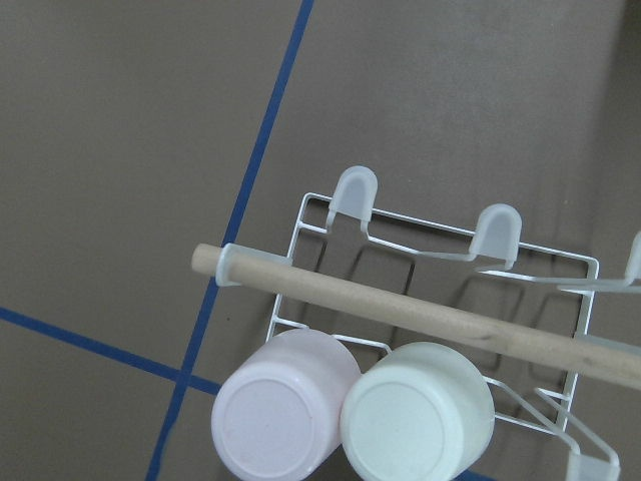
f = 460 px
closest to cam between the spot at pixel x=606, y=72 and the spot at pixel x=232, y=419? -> the spot at pixel x=232, y=419
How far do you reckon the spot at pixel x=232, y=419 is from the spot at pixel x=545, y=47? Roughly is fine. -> 14 inches
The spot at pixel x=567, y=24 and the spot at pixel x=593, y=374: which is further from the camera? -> the spot at pixel x=567, y=24
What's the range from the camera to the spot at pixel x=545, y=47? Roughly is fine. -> 15 inches
